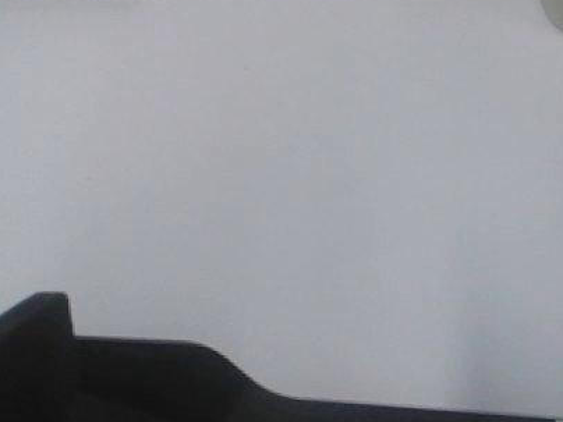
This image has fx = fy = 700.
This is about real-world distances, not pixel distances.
**For the log: distance between point <245, 298> and point <80, 70>?**
Approx. 0.186m.

**I need to know if point <273, 66> is closer than 0.3m to the camera.**
No.

**Say which is more distant from the camera: point <208, 21> or point <368, 341>.**
Point <208, 21>.

